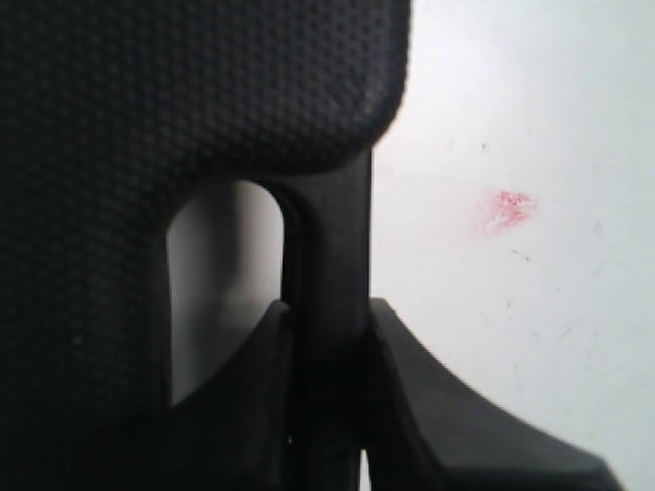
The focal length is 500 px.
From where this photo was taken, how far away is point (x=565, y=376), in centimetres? 17.8 cm.
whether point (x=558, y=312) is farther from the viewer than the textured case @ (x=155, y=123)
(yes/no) Yes.
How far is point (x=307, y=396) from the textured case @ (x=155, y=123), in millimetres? 63 mm.
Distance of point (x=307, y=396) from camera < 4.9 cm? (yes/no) No.
